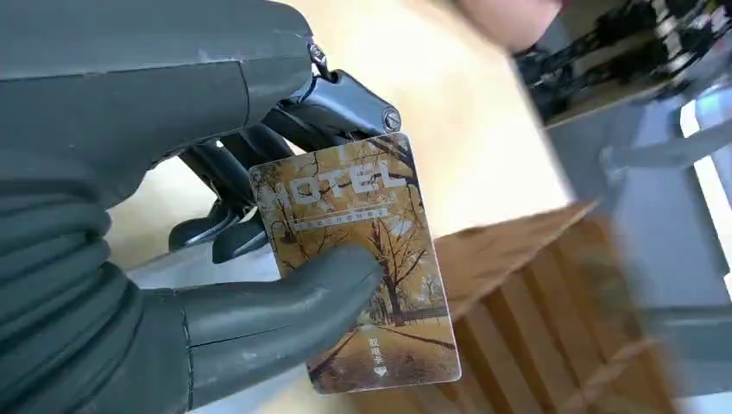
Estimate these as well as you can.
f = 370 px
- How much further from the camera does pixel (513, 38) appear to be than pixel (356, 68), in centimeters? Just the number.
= 19.6
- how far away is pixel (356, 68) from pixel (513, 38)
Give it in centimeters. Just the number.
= 30.6
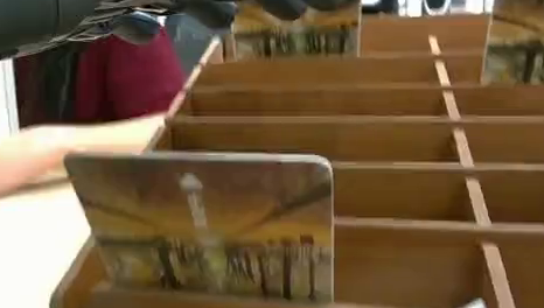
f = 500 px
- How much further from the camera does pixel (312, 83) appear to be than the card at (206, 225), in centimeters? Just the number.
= 10.6
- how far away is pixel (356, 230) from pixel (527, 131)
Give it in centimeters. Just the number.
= 7.1
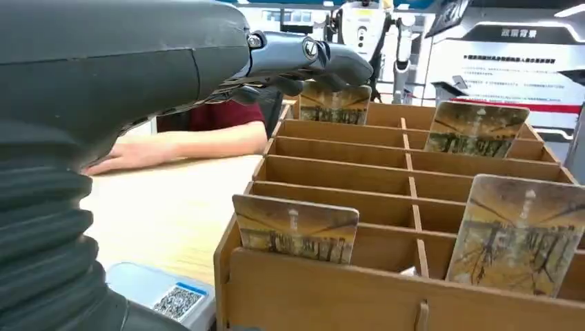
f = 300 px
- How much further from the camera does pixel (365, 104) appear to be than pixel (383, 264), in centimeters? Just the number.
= 6.5
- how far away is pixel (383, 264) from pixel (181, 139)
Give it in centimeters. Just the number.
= 44.6
